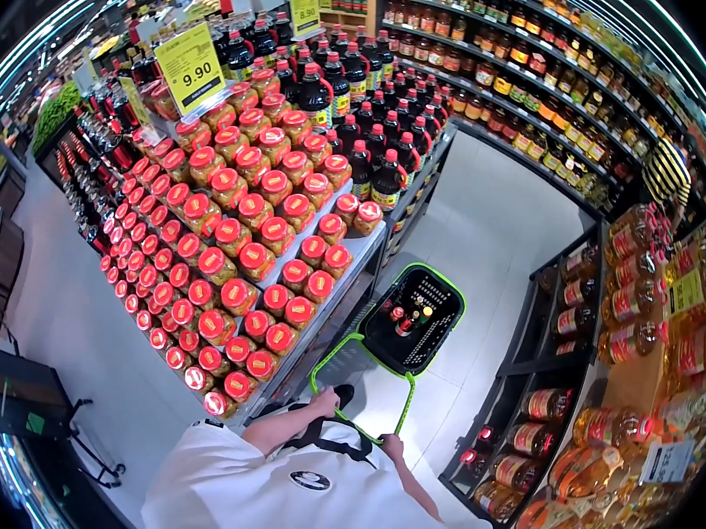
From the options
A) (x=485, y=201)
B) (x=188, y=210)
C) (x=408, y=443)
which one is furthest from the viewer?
(x=485, y=201)

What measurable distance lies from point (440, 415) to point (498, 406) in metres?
0.373

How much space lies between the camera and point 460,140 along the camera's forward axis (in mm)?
2448

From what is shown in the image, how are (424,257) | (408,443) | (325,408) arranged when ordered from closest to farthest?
(325,408) → (408,443) → (424,257)

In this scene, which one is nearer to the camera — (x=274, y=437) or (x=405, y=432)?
(x=274, y=437)

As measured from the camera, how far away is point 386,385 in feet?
5.067

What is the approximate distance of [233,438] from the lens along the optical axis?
28.2cm

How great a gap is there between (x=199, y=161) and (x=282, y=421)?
1.954 feet

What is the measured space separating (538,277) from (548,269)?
0.389 ft

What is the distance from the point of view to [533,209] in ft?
6.987

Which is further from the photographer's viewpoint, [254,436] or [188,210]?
[188,210]

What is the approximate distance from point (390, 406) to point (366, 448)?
1191 mm

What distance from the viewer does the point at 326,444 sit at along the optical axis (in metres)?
0.453

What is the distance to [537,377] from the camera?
3.460ft

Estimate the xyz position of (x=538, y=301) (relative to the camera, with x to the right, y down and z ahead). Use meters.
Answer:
(1.260, 0.252, 1.509)

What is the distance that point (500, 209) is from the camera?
2.066m

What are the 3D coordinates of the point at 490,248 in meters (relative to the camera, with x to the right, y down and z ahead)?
(1.080, -0.124, 1.926)

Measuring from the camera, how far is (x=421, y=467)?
1.311 metres

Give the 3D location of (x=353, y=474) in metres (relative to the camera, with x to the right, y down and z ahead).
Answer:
(0.003, 0.291, 0.290)

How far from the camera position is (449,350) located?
159.2 centimetres

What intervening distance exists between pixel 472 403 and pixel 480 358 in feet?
1.021

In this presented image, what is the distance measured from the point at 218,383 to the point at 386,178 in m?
0.771

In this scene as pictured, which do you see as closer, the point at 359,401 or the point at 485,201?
the point at 359,401
